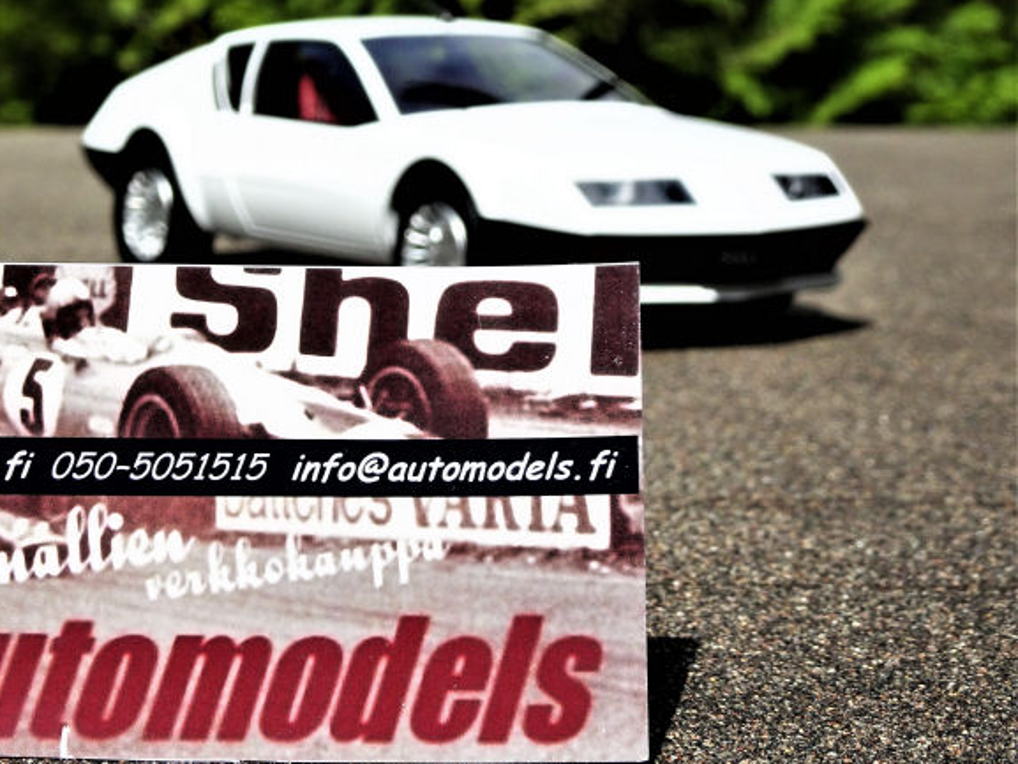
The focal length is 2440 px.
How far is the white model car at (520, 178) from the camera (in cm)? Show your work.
Opposite edges: (81, 139), (860, 198)
Physical span ≈ 19.4 cm
Span in pixels = √((860 - 81)² + (198 - 139)²) = 781 px
Distance from the camera = focal length · physical span / span in pixels = 2440 · 19.4 / 781 = 60.6 cm
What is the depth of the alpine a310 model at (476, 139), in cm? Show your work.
Opposite edges: (81, 139), (860, 198)
Physical span ≈ 19.4 cm
Span in pixels = √((860 - 81)² + (198 - 139)²) = 781 px
Distance from the camera = focal length · physical span / span in pixels = 2440 · 19.4 / 781 = 60.6 cm
